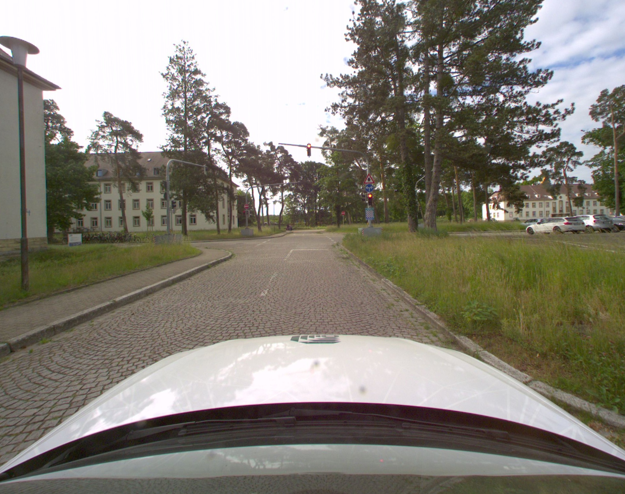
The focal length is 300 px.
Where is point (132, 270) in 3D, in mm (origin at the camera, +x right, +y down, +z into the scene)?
(-5945, 733, 9820)

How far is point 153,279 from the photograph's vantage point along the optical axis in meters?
8.69

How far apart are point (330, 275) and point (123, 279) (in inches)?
237

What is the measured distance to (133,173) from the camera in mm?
49544

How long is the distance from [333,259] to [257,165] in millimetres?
30898

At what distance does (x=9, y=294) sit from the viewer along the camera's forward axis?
6184mm

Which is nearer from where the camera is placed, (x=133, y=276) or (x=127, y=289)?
(x=127, y=289)

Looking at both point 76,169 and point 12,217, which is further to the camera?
point 76,169

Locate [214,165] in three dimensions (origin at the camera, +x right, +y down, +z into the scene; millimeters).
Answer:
(-12457, -10179, 36695)

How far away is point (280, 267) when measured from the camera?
34.6 ft

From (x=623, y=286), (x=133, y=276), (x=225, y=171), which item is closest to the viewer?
(x=623, y=286)

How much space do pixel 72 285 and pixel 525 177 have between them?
81.3 feet

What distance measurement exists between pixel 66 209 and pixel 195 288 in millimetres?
35489

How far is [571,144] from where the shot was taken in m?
75.1

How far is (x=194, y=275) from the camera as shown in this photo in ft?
33.8

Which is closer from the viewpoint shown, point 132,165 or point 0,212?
point 0,212

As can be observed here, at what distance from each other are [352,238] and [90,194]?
3244 centimetres

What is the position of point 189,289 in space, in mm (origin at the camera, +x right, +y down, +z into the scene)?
(-3161, 1062, 7702)

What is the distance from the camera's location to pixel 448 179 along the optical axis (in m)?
70.6

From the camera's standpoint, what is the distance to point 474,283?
4851 millimetres

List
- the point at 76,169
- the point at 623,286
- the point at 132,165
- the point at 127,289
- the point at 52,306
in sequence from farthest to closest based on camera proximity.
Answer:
the point at 132,165 > the point at 76,169 > the point at 127,289 > the point at 52,306 > the point at 623,286

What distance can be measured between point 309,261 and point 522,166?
16.9 meters

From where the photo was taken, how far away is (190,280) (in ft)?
30.5
